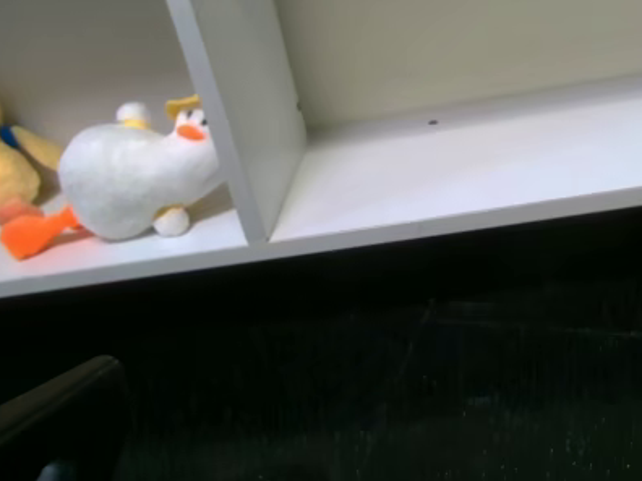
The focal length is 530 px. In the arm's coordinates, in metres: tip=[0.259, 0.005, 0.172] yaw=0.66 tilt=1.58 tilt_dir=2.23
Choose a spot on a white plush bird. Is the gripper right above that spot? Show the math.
White plush bird: pixel (143, 178)
Where the gripper would land: below the picture
Error right in the picture ≈ -0.160 m
Error up in the picture ≈ 0.227 m
Picture right, in the arm's axes = (cos(yaw), sin(yaw)) = (cos(0.66), sin(0.66)) = (0.790, 0.613)
Picture up, in the arm's axes = (-sin(yaw), cos(yaw)) = (-0.613, 0.790)
Move = error right × picture right + error up × picture up = -0.160 × (0.790, 0.613) + 0.227 × (-0.613, 0.790) = (-0.266, 0.081) m
Goal = tip + move = (0.259, 0.005) + (-0.266, 0.081) = (-0.007, 0.086) m
Length of the move = √((-0.266)² + 0.081²) = 0.278 m
Lined up (within 0.02 m)? 0.278 ≥ 0.02, so no
